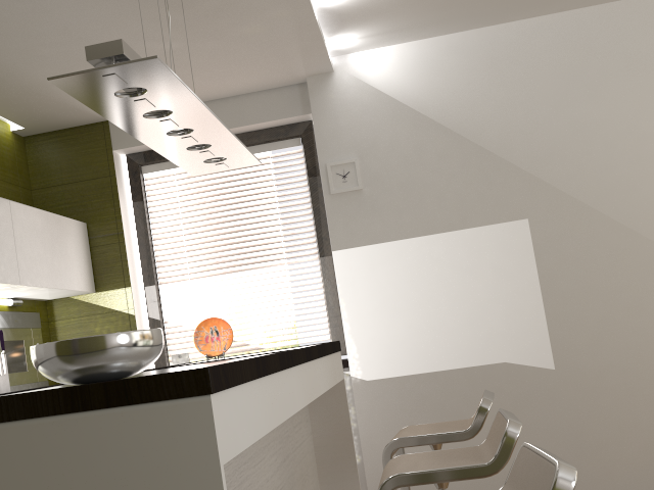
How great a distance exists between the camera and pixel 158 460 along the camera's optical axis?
173cm

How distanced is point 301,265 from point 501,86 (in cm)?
154

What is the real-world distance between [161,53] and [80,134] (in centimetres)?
129

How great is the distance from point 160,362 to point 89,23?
231 centimetres

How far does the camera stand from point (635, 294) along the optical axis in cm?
503

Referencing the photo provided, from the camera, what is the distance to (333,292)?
546cm

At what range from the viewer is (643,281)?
5.03 m

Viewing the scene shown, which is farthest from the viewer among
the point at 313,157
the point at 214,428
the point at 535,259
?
the point at 313,157

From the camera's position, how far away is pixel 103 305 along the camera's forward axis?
5.44m

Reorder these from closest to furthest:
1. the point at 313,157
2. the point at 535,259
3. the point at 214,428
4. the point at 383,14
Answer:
the point at 214,428, the point at 383,14, the point at 535,259, the point at 313,157

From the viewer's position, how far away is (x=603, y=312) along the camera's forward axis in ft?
16.5

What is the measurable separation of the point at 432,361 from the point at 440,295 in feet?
1.23

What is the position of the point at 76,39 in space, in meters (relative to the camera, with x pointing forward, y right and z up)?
(4.12, -1.14, 0.94)

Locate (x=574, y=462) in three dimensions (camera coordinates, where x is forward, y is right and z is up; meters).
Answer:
(4.98, 1.34, -1.19)

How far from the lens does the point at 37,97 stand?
4.85 meters

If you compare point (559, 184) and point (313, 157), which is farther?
point (313, 157)

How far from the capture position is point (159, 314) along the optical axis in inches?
219

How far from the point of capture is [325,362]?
12.7 ft

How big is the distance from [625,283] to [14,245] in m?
3.23

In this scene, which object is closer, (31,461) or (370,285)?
(31,461)

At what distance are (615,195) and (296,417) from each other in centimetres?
220

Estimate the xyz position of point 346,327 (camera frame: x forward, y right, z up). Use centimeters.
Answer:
(517, 11, -47)

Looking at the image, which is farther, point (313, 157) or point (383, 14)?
point (313, 157)
